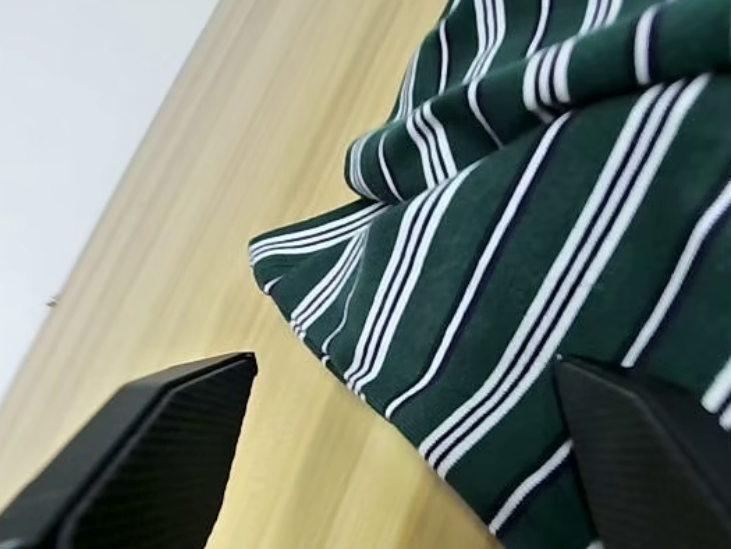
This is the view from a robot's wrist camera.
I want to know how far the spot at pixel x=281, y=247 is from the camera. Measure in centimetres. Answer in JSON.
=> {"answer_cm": 19.6}
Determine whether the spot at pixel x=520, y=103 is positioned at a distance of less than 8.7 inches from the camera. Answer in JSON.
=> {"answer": true}
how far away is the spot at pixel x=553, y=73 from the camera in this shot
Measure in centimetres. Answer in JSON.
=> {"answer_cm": 10.8}
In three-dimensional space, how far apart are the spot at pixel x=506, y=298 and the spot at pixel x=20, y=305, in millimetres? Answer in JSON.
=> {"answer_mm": 572}
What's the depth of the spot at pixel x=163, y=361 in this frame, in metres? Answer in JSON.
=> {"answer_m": 0.236}
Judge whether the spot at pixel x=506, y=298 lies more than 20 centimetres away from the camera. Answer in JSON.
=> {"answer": false}
